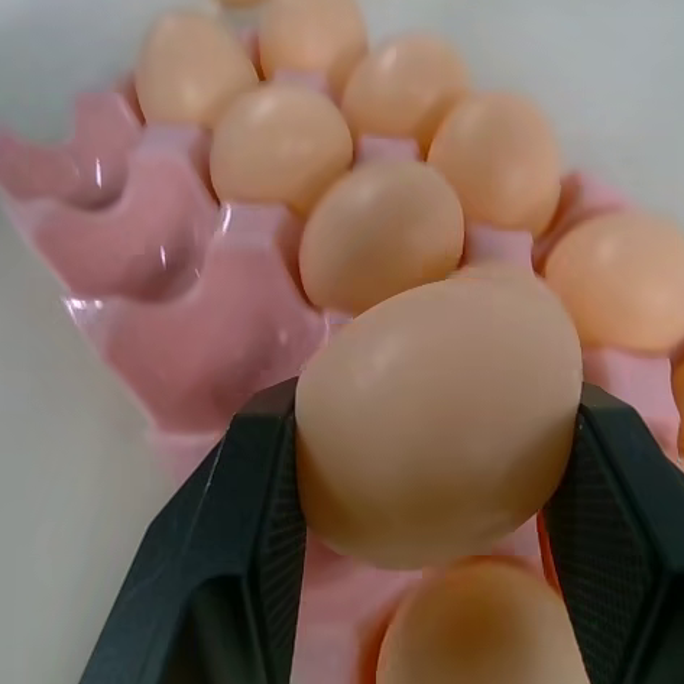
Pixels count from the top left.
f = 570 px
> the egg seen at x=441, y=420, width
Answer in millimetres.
Something like 38 mm.
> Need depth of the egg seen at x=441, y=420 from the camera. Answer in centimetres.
About 7.2 cm.
